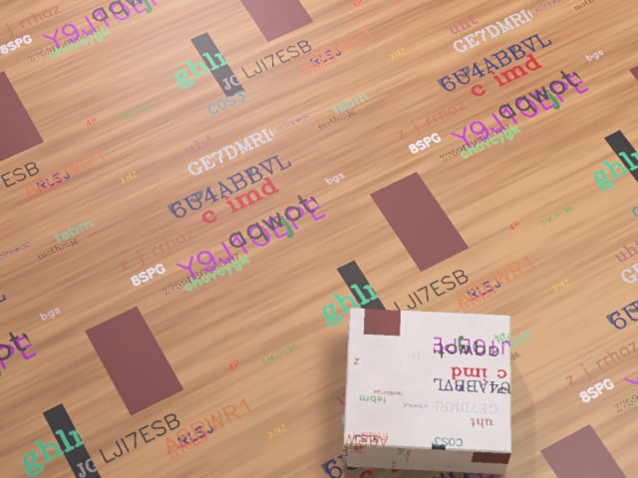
For this image, determine the depth of the surface at (555, 455). I need it in cm. Leave out the unit.
Answer: 81.6
Distance of the surface at (423, 381) from the lens (cm)? Leave out the unit.
Answer: 80.3
I want to know how far the box near (428, 391) is from the camera. I need it in cm. Leave out the unit.
Answer: 80.0
